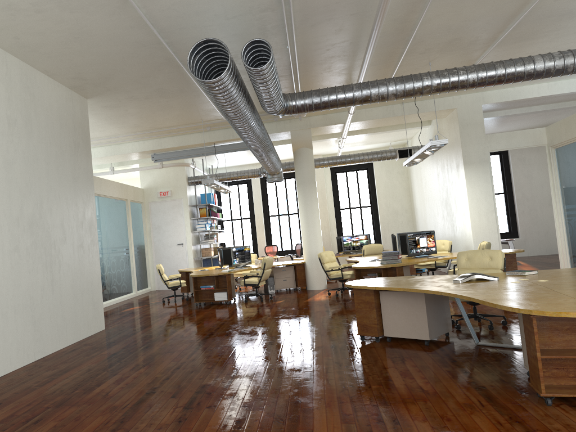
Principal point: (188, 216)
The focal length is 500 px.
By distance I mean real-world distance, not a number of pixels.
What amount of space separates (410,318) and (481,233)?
705 centimetres

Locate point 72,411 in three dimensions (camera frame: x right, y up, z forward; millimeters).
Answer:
(-1078, -1824, 4654)

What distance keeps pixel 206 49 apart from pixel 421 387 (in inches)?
172

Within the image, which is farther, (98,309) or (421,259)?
(421,259)

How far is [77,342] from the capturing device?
8239 millimetres

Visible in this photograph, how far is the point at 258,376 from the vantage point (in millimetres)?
5297

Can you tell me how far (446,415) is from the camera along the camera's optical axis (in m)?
3.75

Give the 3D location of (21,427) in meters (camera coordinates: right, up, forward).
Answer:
(-1.45, -1.84, 4.33)

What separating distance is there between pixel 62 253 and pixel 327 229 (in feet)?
43.0

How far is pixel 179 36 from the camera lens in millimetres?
7157

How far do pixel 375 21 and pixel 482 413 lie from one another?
4.69m

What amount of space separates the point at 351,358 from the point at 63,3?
533cm

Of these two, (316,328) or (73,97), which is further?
(73,97)

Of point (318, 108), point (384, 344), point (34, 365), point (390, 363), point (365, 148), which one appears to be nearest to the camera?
point (390, 363)

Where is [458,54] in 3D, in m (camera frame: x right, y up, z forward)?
(4.86, 2.91, 8.99)

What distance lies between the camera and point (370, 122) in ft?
41.8

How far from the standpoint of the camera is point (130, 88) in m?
9.26

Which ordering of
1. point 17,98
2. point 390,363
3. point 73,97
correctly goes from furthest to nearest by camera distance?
1. point 73,97
2. point 17,98
3. point 390,363

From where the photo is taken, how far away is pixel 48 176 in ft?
26.2

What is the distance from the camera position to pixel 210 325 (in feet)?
28.7

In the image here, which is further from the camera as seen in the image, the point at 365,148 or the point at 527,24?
the point at 365,148

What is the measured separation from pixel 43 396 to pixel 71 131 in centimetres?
503

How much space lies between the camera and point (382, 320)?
641 centimetres
